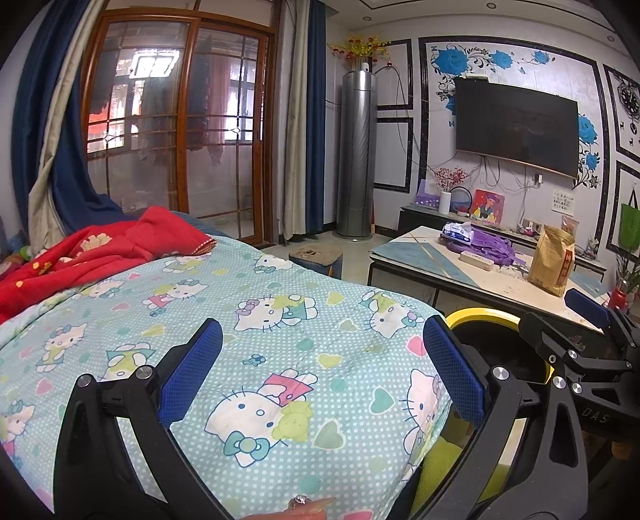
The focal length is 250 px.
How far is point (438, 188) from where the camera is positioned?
82.24 inches

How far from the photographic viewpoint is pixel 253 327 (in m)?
0.315

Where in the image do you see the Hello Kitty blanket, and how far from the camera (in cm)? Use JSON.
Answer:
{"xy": [280, 304], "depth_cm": 37.7}

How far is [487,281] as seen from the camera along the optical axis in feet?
2.513

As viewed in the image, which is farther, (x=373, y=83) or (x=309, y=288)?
(x=373, y=83)

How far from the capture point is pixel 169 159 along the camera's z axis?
4.845 feet

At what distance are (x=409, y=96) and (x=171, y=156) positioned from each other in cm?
228.2

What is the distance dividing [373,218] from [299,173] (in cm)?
106.5

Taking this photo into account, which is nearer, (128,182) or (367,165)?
(128,182)

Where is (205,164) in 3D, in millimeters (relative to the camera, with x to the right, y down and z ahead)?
(-926, -734, 1754)

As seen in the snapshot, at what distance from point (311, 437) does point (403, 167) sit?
2.559m

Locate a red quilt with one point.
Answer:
(99, 248)

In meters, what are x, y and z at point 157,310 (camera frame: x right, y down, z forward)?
(-0.257, 0.088, 0.321)

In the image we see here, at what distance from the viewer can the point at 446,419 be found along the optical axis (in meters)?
0.220

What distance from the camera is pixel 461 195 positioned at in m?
1.969

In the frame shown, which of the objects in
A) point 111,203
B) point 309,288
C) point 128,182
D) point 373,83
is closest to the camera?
point 309,288

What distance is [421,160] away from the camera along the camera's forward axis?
7.156ft

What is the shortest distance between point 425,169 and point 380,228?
2.741ft

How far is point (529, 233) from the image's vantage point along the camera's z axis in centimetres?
150.6
